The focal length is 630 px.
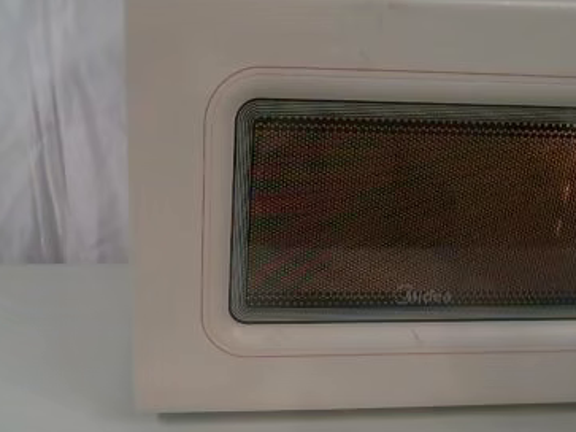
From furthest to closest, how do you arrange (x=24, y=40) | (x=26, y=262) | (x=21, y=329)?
(x=26, y=262)
(x=24, y=40)
(x=21, y=329)

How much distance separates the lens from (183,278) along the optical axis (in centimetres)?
33.3

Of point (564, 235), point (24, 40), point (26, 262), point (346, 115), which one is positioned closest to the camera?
point (346, 115)

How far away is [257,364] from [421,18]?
202 mm

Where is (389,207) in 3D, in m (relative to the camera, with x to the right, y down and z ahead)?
(0.054, -0.004, 0.349)

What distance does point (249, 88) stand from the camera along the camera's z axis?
307 millimetres

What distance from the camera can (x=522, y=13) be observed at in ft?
1.05

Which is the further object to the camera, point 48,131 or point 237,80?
point 48,131

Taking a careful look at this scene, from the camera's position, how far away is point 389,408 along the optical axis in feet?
1.32

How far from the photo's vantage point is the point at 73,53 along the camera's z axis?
0.61 m

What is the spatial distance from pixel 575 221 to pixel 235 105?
20.7 cm

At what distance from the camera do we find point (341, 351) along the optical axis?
366 millimetres

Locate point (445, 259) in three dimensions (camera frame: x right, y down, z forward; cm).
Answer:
(8.9, 2.5, 36.6)

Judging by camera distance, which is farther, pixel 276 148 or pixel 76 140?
pixel 76 140

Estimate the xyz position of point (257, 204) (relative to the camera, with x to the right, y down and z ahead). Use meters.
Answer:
(-0.016, -0.006, 0.333)

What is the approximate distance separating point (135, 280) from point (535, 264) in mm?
230

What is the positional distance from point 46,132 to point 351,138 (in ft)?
1.35

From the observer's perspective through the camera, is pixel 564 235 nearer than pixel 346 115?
No

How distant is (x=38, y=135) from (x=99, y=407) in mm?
345

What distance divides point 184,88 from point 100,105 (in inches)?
14.37

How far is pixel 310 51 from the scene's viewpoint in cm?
30.7

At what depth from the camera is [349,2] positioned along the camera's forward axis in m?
0.30

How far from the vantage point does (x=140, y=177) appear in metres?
0.31
